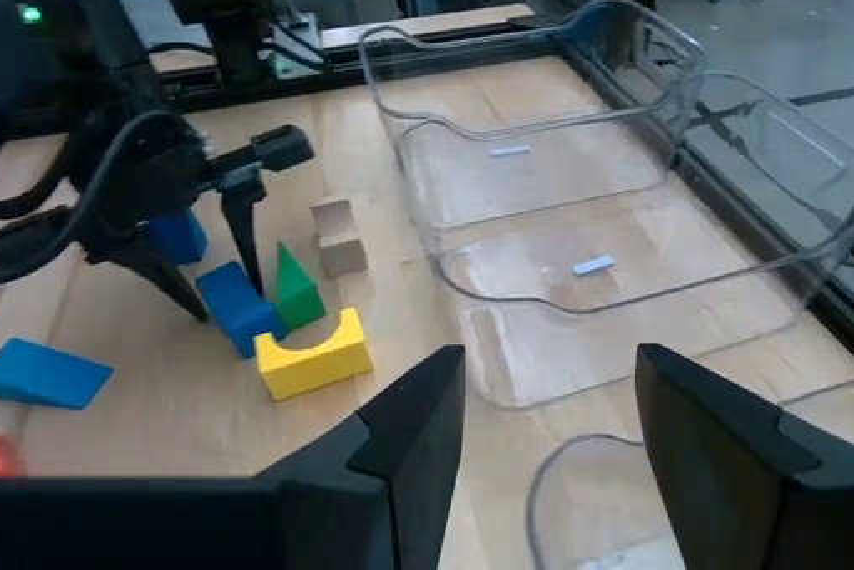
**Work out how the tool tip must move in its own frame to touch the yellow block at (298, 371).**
The hand-frame displacement from the fingertips to the yellow block at (298, 371) is 12.8 centimeters left, 10.9 centimeters down and 17.6 centimeters forward.

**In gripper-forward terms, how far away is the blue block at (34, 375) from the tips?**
17.9 centimeters.

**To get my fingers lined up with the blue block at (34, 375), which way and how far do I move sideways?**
28.6 centimeters left to line up with the blue block at (34, 375).

